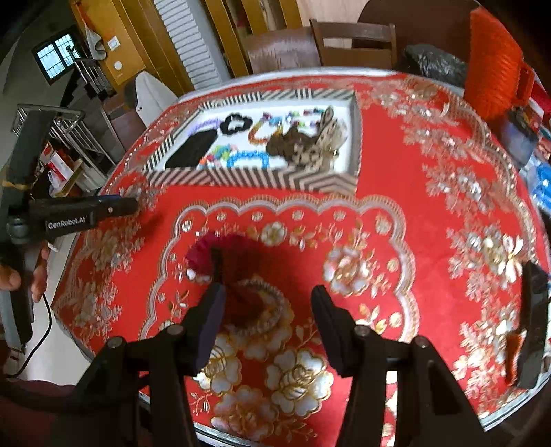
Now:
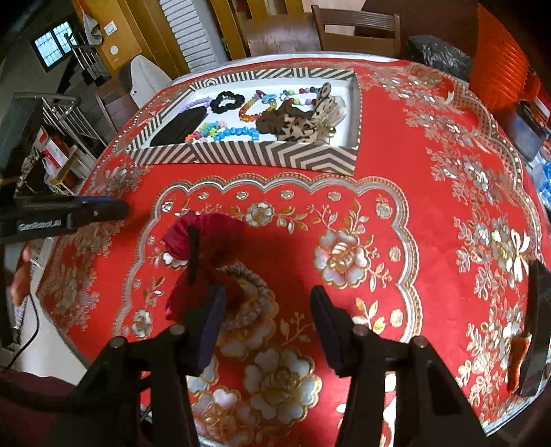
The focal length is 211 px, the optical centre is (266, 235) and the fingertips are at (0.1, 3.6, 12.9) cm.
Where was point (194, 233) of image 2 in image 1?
[216, 253]
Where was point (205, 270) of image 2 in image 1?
[229, 284]
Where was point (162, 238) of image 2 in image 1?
[183, 255]
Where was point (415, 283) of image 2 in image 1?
[411, 290]
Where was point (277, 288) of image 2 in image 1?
[292, 298]
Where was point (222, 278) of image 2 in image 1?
[243, 291]
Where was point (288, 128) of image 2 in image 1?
[297, 157]
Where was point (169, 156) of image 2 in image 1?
[184, 178]
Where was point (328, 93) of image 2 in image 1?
[331, 117]
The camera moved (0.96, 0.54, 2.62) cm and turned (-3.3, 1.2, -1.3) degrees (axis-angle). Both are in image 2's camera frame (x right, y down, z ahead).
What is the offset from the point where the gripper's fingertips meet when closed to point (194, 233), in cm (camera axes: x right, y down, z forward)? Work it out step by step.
In image 1: (216, 253)
Lens distortion: too large to triangulate
Depth ≈ 17.2 cm
Right of the camera ≈ -6.1 cm
Down from the camera ≈ -0.1 cm
From the fingertips = (right, down, depth) - fingertips = (-6.1, -0.1, 17.2) - (0.1, 3.6, 12.9) = (-6.2, -3.7, 4.3) cm
Between the fingers? no
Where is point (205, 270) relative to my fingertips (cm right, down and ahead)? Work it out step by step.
In image 1: (229, 284)
Lens distortion: small
Without the rotation = (229, 284) rotated by (3.3, -1.2, 1.3) degrees = (224, 271)
Parallax in x = 224 - 205 = 19 px
Pixels from centre = 224 - 266 = -42 px
Depth = (focal length * move right - pixels from centre * move ahead) / parallax = (211 * 0.96 - (-42) * 2.62) / 19 = (202.56 - (-110.04)) / 19 = 312.6 / 19 = 16.5 cm
Right of the camera ≈ -5.0 cm
Down from the camera ≈ 2.9 cm
From the fingertips = (right, down, depth) - fingertips = (-5.0, 2.9, 16.5) - (0.1, 3.6, 12.9) = (-5.1, -0.7, 3.6) cm
Between the fingers? no
